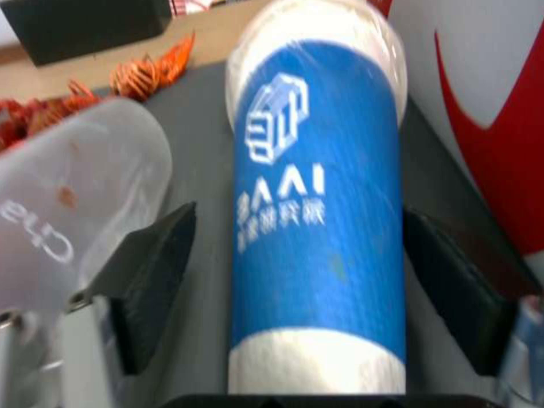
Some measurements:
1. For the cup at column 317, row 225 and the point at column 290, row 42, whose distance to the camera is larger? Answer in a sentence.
The point at column 290, row 42 is further away.
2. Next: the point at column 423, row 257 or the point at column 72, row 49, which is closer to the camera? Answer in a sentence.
The point at column 423, row 257 is closest.
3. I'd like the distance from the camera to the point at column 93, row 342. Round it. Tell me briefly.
Maybe 0.07 meters.
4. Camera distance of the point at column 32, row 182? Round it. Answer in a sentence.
It's roughly 0.11 meters from the lens.
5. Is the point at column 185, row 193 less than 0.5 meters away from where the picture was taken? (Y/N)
Y
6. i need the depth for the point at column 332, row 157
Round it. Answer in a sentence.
It's about 0.09 meters away.
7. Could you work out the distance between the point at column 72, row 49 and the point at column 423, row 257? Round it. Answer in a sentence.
I'd say 0.58 meters.
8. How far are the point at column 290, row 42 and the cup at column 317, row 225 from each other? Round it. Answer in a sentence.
The distance is about 0.06 meters.
